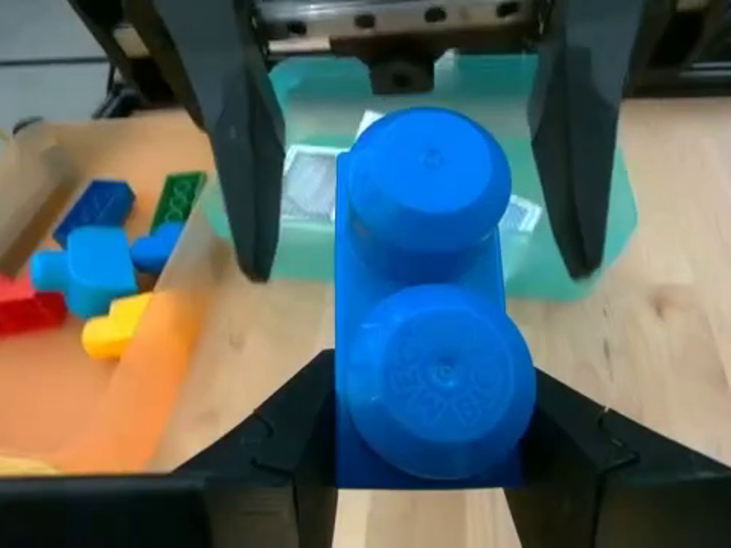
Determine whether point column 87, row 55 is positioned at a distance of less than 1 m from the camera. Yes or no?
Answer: no
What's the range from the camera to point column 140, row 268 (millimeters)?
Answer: 336 mm
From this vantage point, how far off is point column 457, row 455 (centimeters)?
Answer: 7.0 cm
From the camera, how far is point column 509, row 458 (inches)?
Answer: 3.3 in
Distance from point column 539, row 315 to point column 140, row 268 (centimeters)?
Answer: 26.4 cm
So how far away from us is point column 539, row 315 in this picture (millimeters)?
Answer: 301 mm
